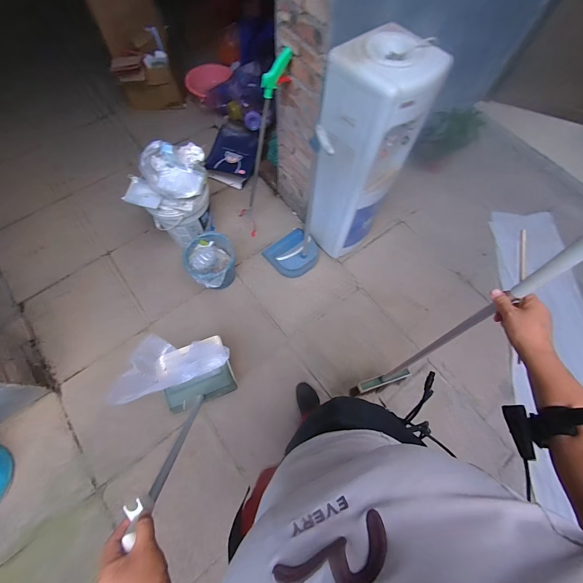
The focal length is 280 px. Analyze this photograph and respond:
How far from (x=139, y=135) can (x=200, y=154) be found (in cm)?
106.4

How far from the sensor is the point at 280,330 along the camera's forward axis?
4.749ft

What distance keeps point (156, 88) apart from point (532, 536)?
8.060 feet

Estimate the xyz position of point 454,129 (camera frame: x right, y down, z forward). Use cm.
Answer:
(91.4, -90.9, 159.5)

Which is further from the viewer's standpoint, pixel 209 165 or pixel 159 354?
pixel 209 165

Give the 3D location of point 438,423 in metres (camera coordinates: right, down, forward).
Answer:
(0.698, 0.627, 1.349)

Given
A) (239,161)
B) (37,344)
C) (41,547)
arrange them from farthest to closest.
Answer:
1. (239,161)
2. (37,344)
3. (41,547)

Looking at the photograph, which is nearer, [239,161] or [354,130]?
[354,130]

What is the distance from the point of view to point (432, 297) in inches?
64.85

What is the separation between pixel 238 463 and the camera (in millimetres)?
1246

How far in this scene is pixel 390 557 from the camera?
0.567 feet

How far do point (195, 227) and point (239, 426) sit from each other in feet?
3.260

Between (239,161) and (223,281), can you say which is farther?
(239,161)

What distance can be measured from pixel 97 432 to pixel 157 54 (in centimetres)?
216.1

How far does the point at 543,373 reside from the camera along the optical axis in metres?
0.413

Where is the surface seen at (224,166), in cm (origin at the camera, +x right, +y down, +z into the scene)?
(-40.6, -76.2, 173.7)

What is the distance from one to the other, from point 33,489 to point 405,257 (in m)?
2.095

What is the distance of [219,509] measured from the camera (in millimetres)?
1140

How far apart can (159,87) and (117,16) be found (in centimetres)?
38.0

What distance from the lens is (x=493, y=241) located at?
1.684 meters

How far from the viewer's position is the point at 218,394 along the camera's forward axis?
114.5cm

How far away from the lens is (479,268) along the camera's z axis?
164.1 centimetres

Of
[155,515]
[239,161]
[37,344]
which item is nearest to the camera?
[155,515]
